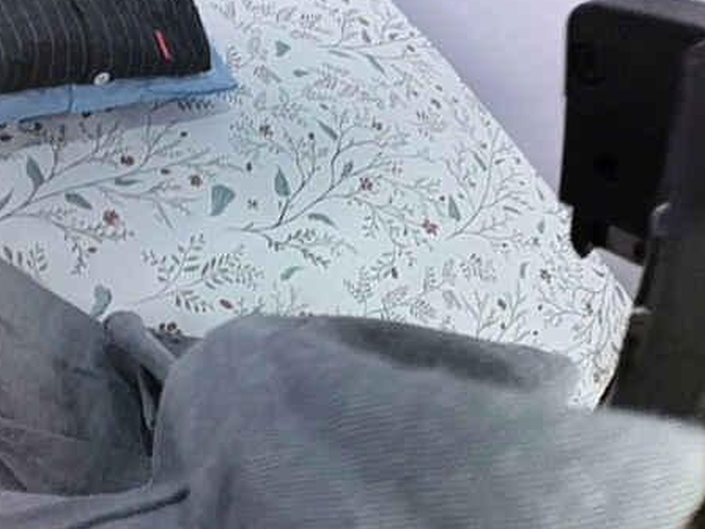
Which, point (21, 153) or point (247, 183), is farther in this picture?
point (247, 183)

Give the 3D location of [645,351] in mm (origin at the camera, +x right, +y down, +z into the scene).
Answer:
(27, 8, 45)

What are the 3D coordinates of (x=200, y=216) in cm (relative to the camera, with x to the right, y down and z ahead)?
(-11.3, -3.5, 38.8)

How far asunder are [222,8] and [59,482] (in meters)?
0.48

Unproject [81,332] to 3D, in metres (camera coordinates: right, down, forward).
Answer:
(-0.160, 0.042, 0.289)

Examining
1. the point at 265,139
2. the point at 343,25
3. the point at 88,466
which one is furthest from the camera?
the point at 343,25

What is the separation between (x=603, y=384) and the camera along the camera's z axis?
538mm

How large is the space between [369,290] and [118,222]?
203 millimetres

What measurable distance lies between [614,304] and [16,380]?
641 mm

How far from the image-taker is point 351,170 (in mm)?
497

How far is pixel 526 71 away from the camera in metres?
0.70

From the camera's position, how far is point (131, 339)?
0.29 meters

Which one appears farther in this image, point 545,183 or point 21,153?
point 545,183

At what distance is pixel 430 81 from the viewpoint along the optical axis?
26.16 inches

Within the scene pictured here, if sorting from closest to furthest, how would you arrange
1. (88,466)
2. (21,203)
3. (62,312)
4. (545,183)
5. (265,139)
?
1. (88,466)
2. (62,312)
3. (21,203)
4. (265,139)
5. (545,183)

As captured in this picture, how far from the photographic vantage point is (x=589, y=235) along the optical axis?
114 millimetres

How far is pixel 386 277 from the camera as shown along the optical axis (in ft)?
1.48

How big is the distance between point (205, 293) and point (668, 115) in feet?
1.07

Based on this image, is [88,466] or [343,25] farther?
[343,25]

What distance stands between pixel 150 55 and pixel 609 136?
34.8cm

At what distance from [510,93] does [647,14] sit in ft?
2.34

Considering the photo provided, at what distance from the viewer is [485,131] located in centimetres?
66.8

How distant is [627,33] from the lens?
0.07m
